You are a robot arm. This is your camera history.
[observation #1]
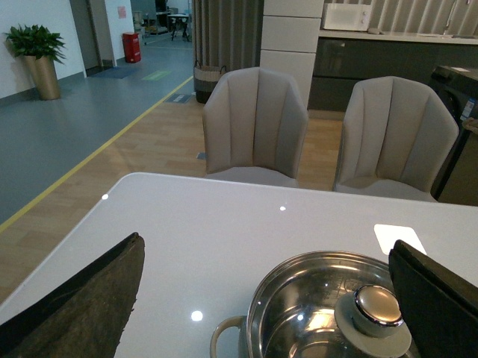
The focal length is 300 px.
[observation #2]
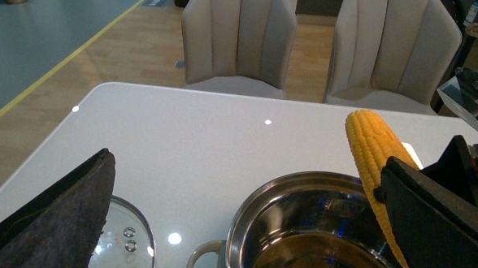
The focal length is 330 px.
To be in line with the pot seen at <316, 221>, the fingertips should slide 0.115 metres right.
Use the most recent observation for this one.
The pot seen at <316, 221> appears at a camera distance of 0.399 metres.
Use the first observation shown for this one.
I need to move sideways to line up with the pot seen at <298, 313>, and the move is 0.070 metres right.
